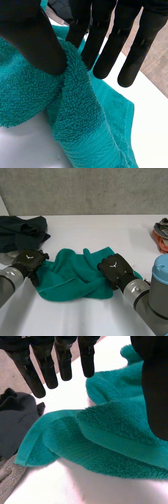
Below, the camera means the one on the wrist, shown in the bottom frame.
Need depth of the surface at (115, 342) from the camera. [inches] 21.6 in.
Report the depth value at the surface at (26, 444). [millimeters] 218 mm.
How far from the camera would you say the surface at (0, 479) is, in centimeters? 24.0 cm.
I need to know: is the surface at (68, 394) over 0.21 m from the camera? Yes.
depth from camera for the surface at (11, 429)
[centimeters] 26.3 cm.
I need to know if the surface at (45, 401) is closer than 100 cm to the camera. Yes.
